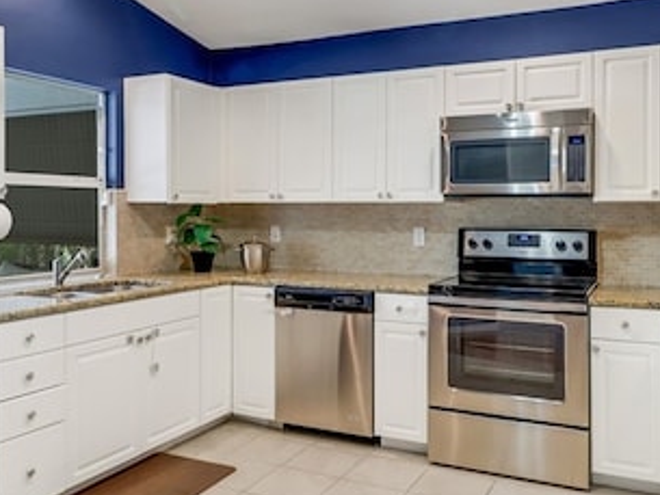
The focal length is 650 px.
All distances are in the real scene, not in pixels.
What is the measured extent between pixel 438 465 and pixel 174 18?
10.5 ft

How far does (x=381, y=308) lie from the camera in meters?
3.54

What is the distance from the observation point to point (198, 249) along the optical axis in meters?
4.26

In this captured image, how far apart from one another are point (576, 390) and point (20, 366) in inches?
96.8

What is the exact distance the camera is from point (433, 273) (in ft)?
13.3

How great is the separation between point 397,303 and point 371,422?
0.68 metres

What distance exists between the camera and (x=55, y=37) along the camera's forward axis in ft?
11.7

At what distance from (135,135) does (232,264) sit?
1165 mm

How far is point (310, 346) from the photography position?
3.71 m

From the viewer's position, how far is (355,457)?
11.5 ft

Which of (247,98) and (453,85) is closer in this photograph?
(453,85)

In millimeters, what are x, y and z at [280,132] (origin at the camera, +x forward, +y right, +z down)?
(4177, -317, -733)

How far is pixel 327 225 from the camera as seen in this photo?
439cm

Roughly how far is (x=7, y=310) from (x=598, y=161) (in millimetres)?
2843

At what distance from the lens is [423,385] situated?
345 centimetres

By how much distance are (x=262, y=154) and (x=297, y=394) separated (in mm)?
1546

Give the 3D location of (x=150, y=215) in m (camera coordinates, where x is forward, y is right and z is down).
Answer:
(4.24, -1.16, -0.21)

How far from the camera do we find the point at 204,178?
13.9 feet

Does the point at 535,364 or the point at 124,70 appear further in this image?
the point at 124,70

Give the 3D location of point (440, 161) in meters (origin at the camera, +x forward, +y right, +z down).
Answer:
(3.63, 0.62, -0.48)

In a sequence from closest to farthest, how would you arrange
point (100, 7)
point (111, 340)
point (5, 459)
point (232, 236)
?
point (5, 459) < point (111, 340) < point (100, 7) < point (232, 236)

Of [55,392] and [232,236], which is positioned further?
[232,236]

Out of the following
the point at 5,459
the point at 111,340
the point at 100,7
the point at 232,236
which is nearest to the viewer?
the point at 5,459
